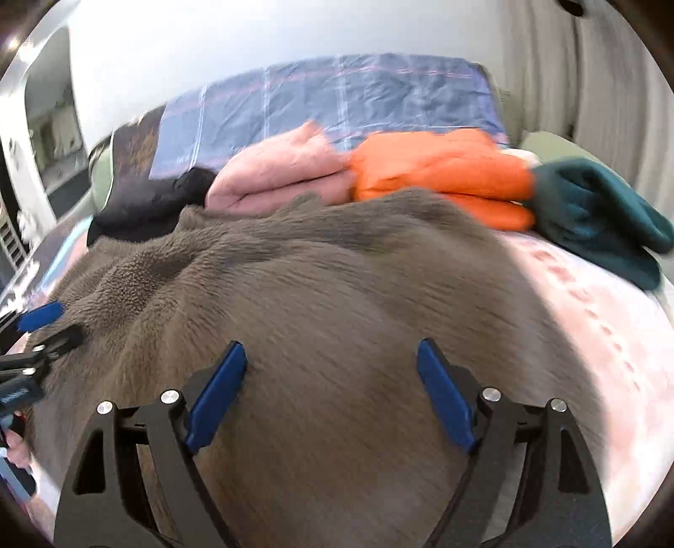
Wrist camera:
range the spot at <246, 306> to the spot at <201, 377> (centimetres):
5.9
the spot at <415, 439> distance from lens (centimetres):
8.5
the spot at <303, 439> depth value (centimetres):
8.9
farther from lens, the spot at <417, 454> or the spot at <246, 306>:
spot at <246, 306>
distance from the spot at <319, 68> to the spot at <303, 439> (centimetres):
117.8
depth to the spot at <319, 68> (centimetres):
82.7
